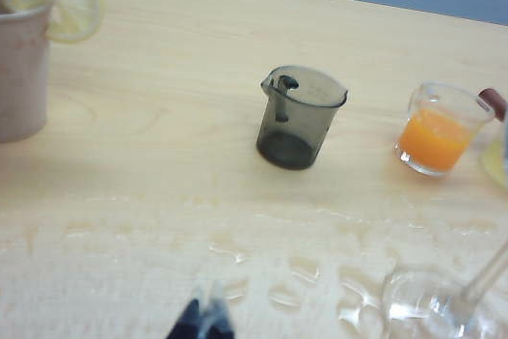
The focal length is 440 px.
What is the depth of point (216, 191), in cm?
29.8
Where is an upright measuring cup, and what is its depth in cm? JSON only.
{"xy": [298, 117], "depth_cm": 30.6}
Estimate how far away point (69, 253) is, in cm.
23.6
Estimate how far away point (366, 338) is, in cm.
23.5
